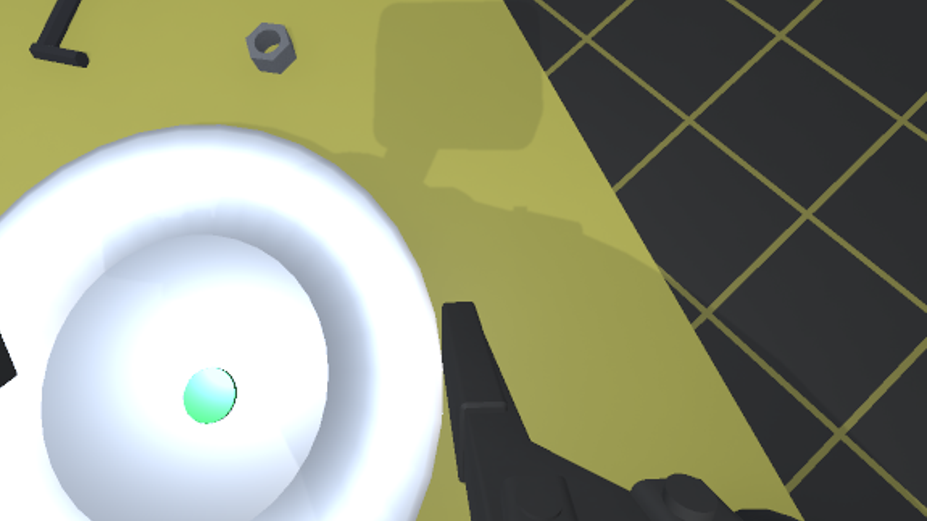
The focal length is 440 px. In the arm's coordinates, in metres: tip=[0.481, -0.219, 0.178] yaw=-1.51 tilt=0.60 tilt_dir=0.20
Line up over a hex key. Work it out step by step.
Hex key: at (68, 12)
Where the gripper would land if it went straight down: (336, 348)
Error right in the picture ~ -0.143 m
Error up in the picture ~ 0.174 m
Picture right, in the arm's axes = (cos(yaw), sin(yaw)) = (cos(-1.51), sin(-1.51)) = (0.061, -0.998)
Picture up, in the arm's axes = (-sin(yaw), cos(yaw)) = (0.998, 0.061)
Move = error right * picture right + error up * picture up = -0.143 * (0.061, -0.998) + 0.174 * (0.998, 0.061) = (0.165, 0.153) m
New position = tip + move = (0.481, -0.219) + (0.165, 0.153) = (0.646, -0.066) m
Length of the move = sqrt(0.165**2 + 0.153**2) = 0.225 m
Lined up already (within 0.02 m)? 0.225 >= 0.02, so no
